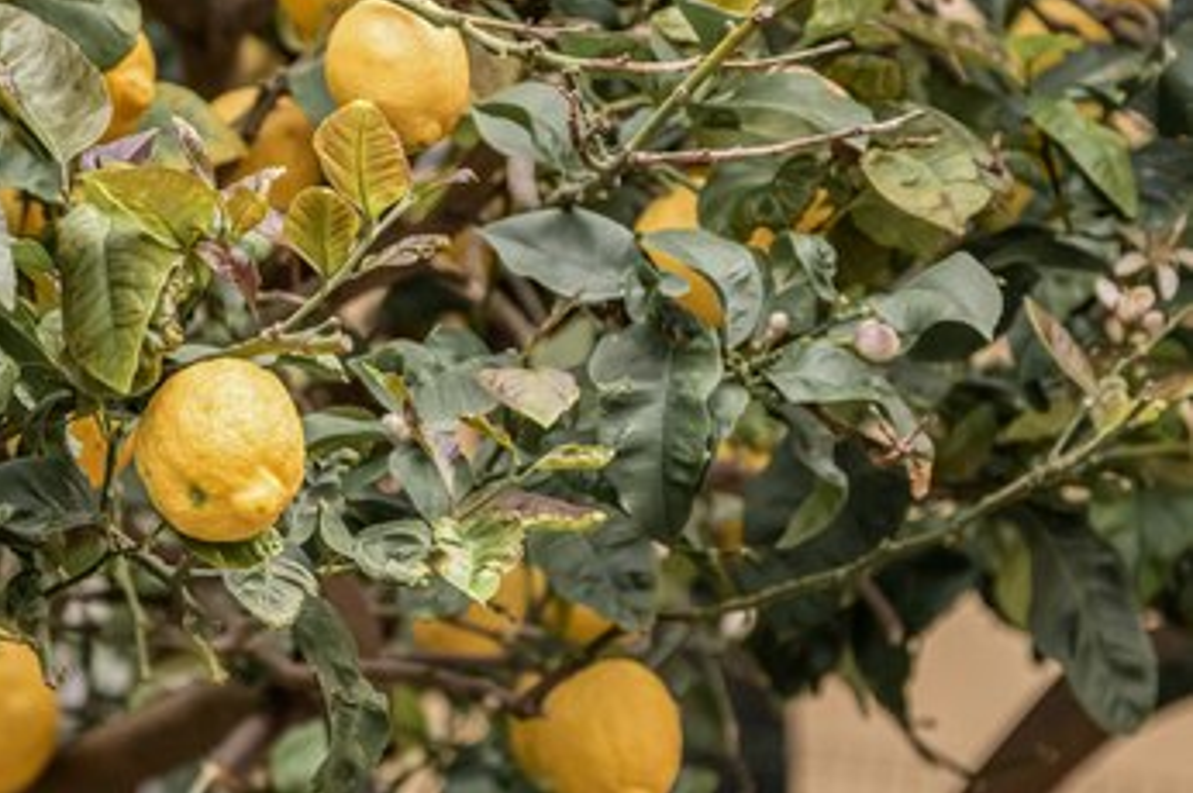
Q1. Find the depth of the surface at (1118, 208). I need it in m.
A1. It's 1.88 meters away.

Q2. How far back from the lens is the lemon with leaf behind located at (222, 449) in m?
A2. That's 1.52 meters.

Q3. What is the true 3D distance from the lemon with leaf behind located at (222, 449) to the surface at (156, 370) in m?
A3. Estimated: 0.06 meters.

Q4. Camera distance of the surface at (49, 467) in m?
A4. Its depth is about 1.63 meters.

